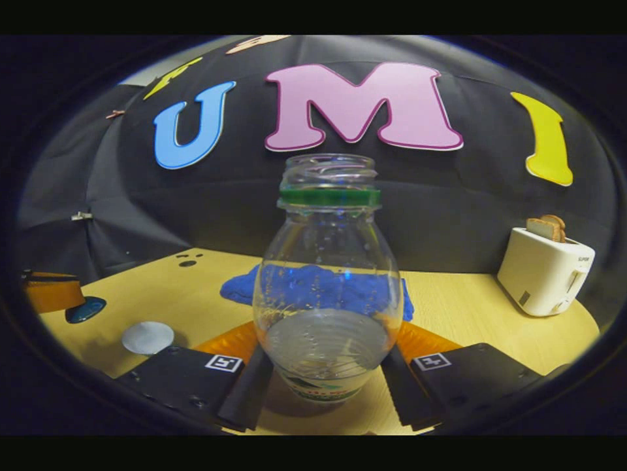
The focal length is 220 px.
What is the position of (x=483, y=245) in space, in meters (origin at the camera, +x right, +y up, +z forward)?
(0.395, -0.014, 0.386)

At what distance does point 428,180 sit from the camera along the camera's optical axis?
1.238 feet

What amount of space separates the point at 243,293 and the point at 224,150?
391mm

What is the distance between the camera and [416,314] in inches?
11.97

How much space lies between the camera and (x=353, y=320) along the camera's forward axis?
0.075m

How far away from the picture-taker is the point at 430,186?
381 mm

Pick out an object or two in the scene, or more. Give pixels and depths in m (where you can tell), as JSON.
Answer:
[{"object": "pale round disc", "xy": [147, 337]}, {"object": "white toaster", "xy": [545, 269]}, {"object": "bottle", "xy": [328, 281], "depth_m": 0.075}, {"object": "lid", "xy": [85, 309]}]

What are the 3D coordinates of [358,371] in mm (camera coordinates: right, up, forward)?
(20, -70, 79)

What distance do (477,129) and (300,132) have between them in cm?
37.1

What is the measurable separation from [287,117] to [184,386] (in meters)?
0.499

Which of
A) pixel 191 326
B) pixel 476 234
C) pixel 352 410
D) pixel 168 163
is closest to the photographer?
pixel 352 410

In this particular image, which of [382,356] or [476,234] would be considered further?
[476,234]

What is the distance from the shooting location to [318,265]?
76 mm

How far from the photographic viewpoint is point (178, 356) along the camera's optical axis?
6.7cm

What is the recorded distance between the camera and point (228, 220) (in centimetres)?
56.4

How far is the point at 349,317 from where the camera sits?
0.247ft

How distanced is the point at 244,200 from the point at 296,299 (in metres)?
0.493
